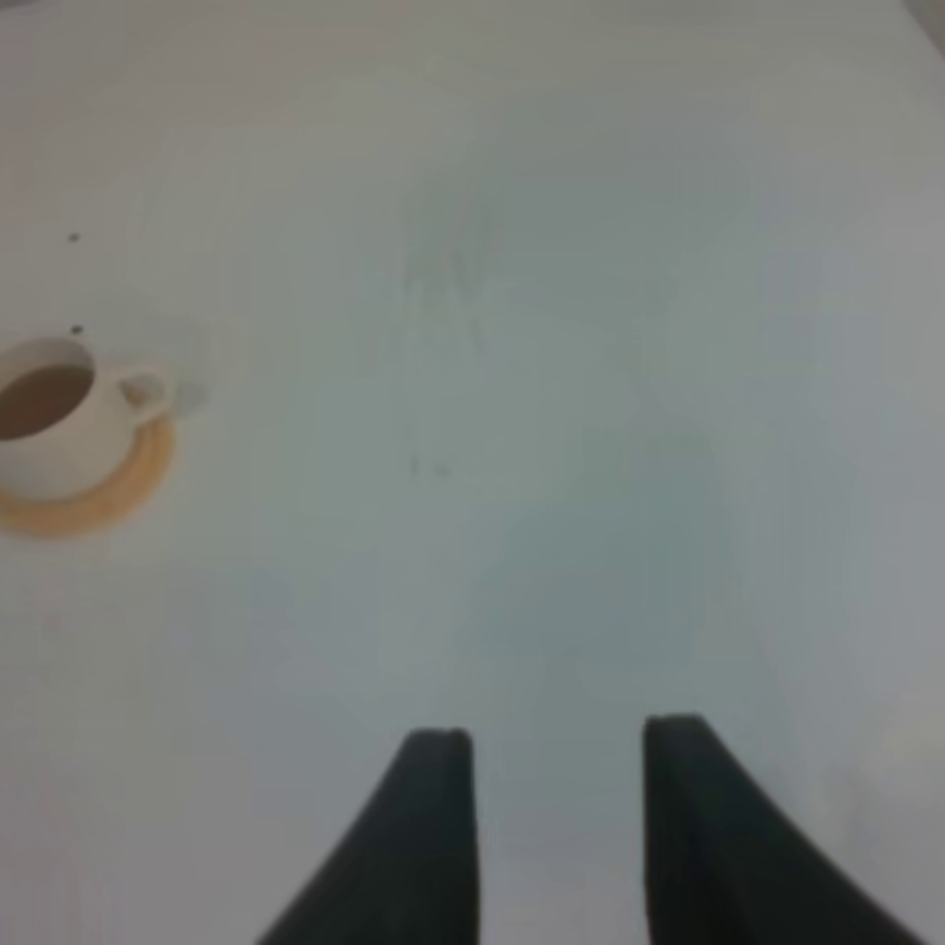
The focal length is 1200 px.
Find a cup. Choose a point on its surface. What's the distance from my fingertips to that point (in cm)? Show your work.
Where the fingertips would meet: at (532, 772), depth ≈ 12.0 cm
Cup: at (46, 418), depth ≈ 47.2 cm
Ahead = object depth - fingertip depth = 47.2 - 12.0 = 35.2 cm
Right of the fingertips ≈ -18.3 cm
Down from the fingertips ≈ -5.2 cm
Total distance = √(ahead² + right² + down²) = √(35.2² + (-18.3)² + (-5.2)²) = 40.0 cm
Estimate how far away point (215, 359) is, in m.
0.522
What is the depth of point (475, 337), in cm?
52.1
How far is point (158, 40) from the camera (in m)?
0.684
